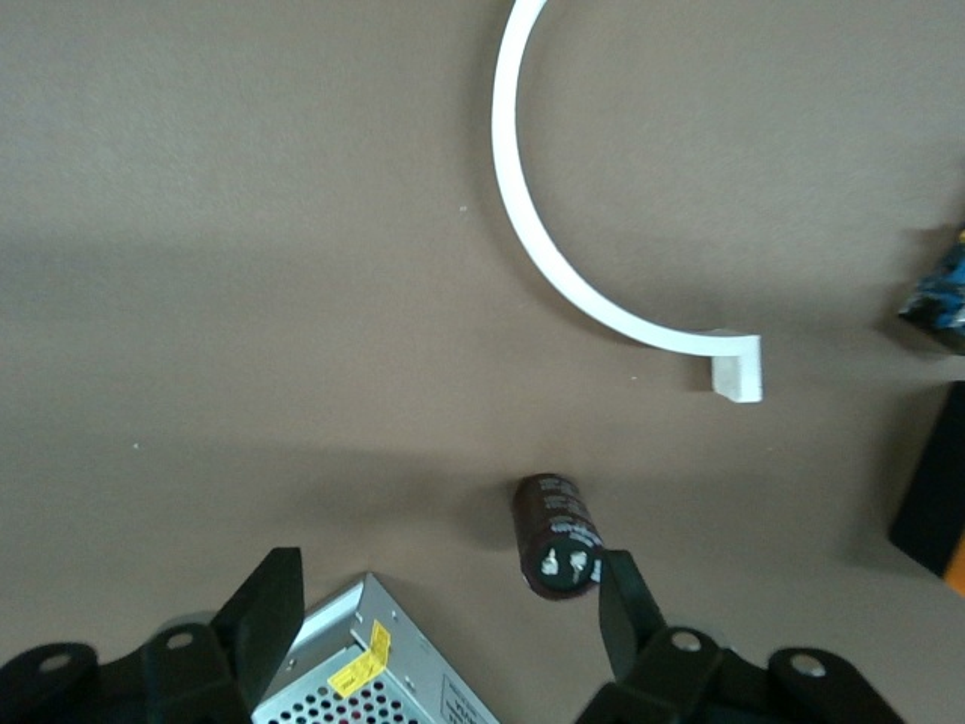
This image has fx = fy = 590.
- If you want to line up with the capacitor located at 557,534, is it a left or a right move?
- The capacitor located at 557,534 is positioned to the gripper's right.
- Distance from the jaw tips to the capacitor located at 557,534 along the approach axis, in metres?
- Ignoring sideways offset, the capacitor located at 557,534 is ahead of the fingertips along the gripper's pointing direction by 0.034 m.
